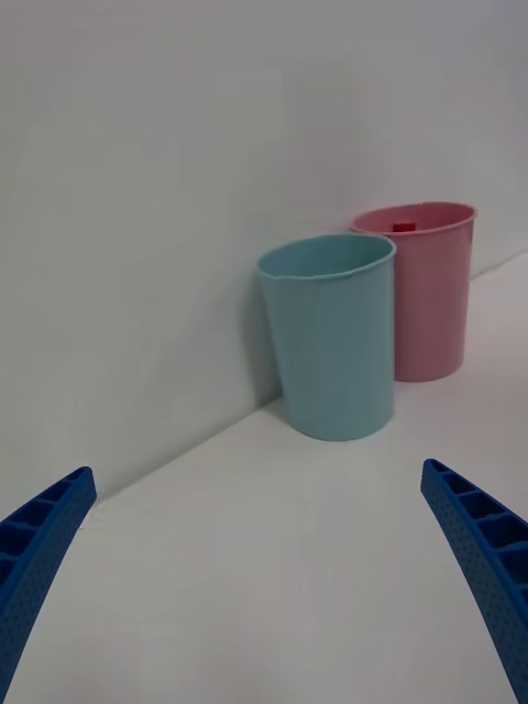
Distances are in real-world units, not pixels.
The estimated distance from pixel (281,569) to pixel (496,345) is 48.7 centimeters.
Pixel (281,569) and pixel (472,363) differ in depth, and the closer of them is pixel (281,569).
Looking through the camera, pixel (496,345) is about 66.9 centimeters away.
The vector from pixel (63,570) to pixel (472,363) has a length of 59.3 centimeters.
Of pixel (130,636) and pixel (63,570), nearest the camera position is pixel (130,636).
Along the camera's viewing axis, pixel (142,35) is 41.7 centimeters out.
